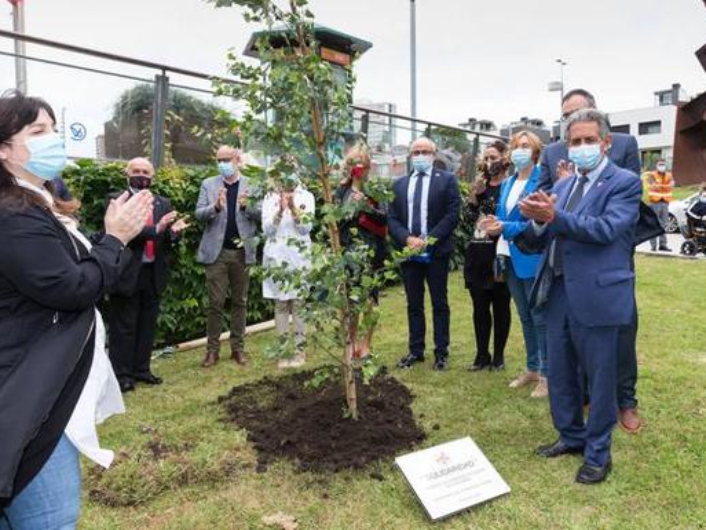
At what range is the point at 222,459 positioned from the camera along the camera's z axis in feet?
12.3

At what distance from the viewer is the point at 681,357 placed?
18.0ft

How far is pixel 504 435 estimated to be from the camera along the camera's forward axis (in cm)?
399

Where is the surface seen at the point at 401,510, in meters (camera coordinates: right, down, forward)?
(0.26, 1.30, 3.10)

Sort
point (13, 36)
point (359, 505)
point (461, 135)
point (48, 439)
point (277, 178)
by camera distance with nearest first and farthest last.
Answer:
1. point (48, 439)
2. point (359, 505)
3. point (277, 178)
4. point (13, 36)
5. point (461, 135)

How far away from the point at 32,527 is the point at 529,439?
3.00 meters

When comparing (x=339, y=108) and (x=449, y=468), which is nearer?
(x=449, y=468)

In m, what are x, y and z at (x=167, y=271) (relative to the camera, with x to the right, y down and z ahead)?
(-1.75, 0.06, 5.64)

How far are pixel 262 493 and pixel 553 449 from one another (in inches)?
70.8

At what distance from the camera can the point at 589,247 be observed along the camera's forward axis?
3228 mm

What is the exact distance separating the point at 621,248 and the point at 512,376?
2237mm

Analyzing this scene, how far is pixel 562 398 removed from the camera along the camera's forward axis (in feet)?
11.7

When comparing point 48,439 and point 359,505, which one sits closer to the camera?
point 48,439

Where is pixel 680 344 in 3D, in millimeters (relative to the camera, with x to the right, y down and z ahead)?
(3379, 824, 5898)

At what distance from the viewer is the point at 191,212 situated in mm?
6551

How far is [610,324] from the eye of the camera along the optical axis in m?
3.17

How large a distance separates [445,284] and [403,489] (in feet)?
8.43

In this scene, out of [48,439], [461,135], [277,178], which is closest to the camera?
[48,439]

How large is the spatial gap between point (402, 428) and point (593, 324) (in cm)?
152

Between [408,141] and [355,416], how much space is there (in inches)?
303

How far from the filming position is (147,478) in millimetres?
3479

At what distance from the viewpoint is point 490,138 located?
44.8 feet

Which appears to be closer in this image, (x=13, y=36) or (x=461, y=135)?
(x=13, y=36)
